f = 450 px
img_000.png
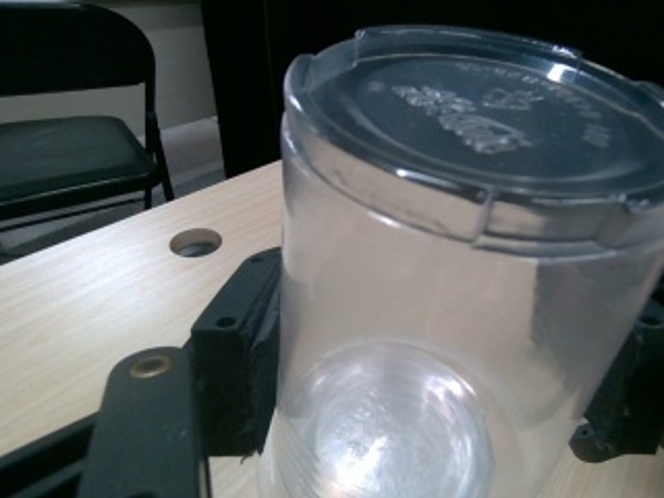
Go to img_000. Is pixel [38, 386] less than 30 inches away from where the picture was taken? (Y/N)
Y.

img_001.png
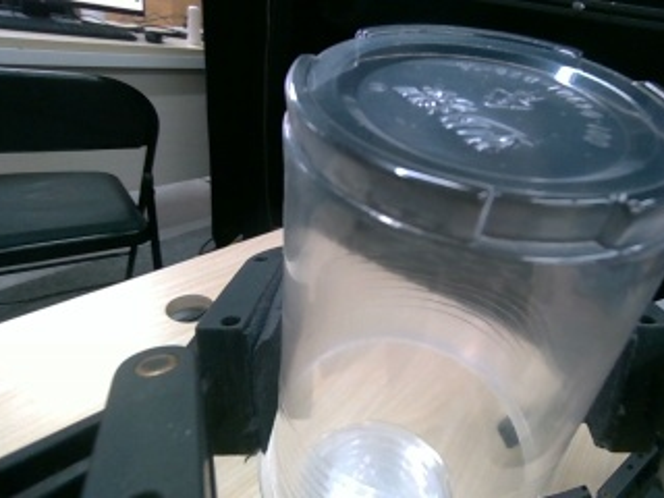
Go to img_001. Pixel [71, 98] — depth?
Approx. 37.6 inches.

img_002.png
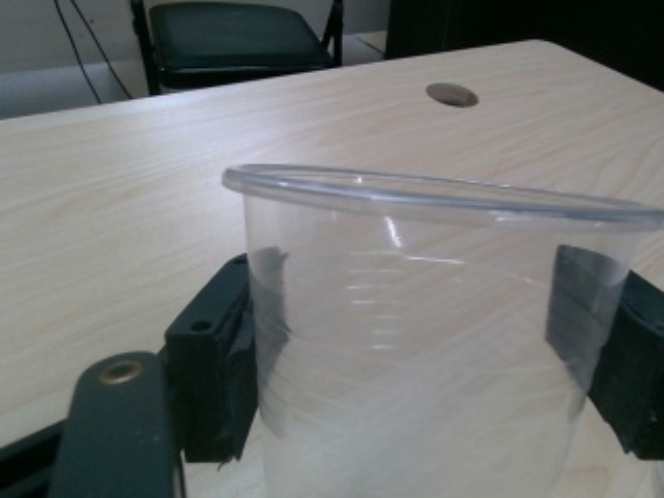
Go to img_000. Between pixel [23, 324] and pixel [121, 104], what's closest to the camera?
Pixel [23, 324].

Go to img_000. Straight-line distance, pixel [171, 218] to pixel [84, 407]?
Approx. 9.1 inches.

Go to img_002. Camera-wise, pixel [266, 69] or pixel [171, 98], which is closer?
Pixel [171, 98].

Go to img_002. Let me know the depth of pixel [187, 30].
Approx. 42.9 inches.

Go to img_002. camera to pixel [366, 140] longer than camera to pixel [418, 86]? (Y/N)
N.

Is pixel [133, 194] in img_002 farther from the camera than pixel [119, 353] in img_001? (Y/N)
N.

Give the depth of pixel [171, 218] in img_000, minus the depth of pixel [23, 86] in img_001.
-16.3 inches.

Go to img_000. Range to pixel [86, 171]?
Approx. 41.8 inches.

